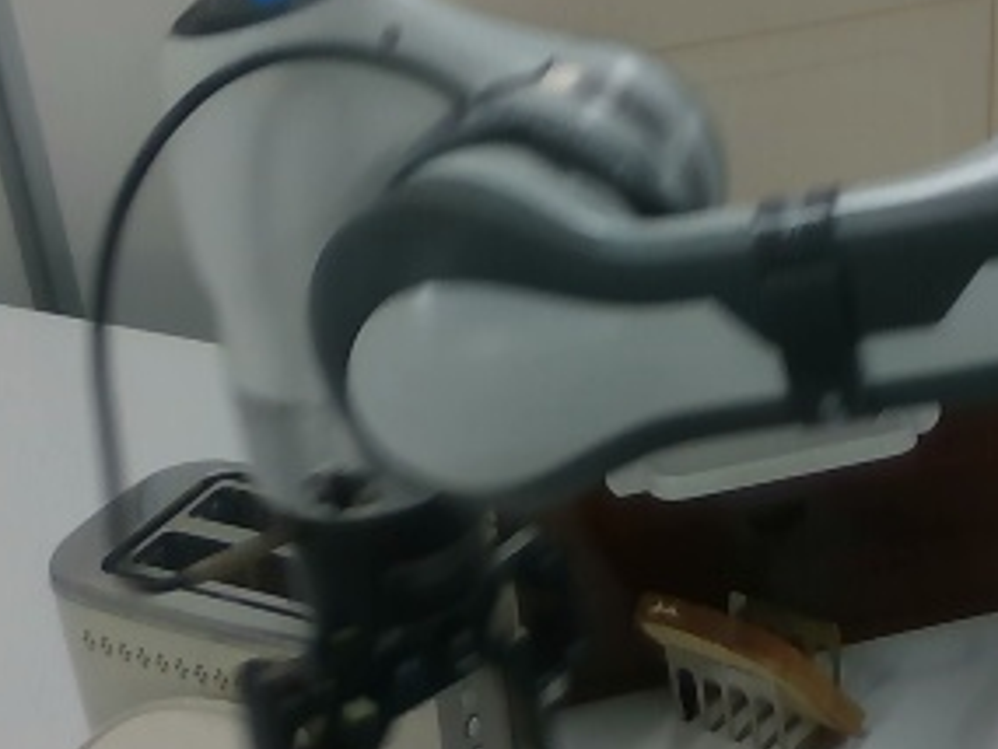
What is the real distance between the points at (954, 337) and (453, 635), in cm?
29.8
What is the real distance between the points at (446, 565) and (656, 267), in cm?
22.3
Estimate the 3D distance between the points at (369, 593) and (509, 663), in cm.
9.2
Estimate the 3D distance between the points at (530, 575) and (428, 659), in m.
0.056
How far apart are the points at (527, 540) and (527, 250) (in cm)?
27.1
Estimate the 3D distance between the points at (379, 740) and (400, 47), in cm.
27.4
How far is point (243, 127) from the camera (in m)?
0.662
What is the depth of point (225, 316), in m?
0.724
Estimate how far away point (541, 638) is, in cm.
86.9
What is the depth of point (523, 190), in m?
0.601
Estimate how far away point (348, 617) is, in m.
0.779
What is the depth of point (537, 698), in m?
0.868
